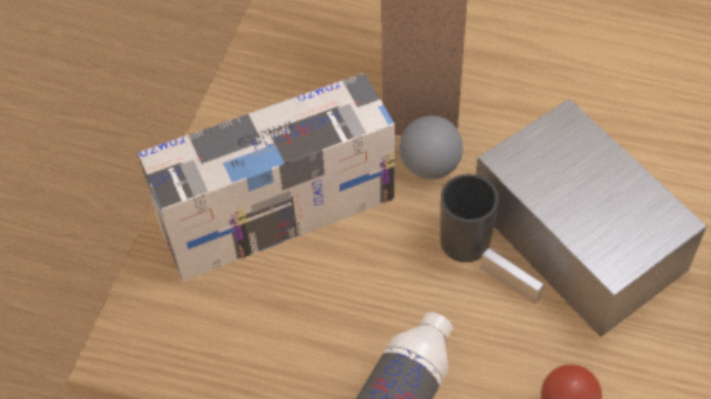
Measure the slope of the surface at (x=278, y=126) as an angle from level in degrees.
0

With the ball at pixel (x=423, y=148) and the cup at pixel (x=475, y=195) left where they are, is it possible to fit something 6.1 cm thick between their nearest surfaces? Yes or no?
no

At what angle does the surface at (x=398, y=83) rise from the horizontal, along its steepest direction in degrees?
90

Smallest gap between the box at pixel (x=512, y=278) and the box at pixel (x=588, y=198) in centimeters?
1.7

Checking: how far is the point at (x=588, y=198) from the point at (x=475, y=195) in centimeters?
11.7

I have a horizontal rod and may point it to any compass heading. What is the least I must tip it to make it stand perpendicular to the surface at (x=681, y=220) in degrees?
90

